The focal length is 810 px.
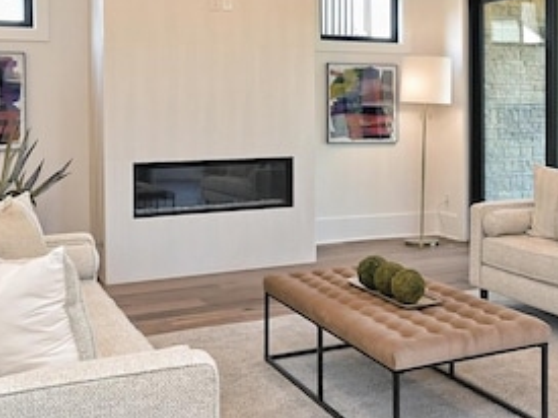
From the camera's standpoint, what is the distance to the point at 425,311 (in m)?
3.35

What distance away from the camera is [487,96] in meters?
7.08

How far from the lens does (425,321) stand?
3.18m

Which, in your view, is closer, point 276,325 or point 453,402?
point 453,402

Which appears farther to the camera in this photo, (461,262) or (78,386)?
(461,262)

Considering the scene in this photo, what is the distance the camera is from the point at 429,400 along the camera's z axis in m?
3.51

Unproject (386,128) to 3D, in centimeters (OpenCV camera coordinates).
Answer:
(99, -74, 740)

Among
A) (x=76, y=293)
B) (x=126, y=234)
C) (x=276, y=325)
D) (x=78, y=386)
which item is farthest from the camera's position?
(x=126, y=234)

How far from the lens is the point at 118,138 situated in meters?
5.96

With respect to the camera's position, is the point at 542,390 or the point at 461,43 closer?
the point at 542,390

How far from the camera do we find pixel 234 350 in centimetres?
438

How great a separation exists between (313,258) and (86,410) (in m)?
4.61

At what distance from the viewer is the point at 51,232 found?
654 centimetres

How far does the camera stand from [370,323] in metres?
3.18

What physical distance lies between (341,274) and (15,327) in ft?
6.46

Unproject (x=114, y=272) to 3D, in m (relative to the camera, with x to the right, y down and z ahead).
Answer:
(-1.13, 0.43, 6.08)

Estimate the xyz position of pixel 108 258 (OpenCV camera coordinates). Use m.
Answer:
(-1.17, 0.33, 6.06)

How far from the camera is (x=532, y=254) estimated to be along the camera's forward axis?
4.44 meters

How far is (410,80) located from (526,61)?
3.37 feet

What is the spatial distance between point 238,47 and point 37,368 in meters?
4.26

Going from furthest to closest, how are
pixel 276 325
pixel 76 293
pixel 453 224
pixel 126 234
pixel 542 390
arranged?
1. pixel 453 224
2. pixel 126 234
3. pixel 276 325
4. pixel 542 390
5. pixel 76 293

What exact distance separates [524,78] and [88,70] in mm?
3534

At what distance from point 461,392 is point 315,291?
2.56 ft
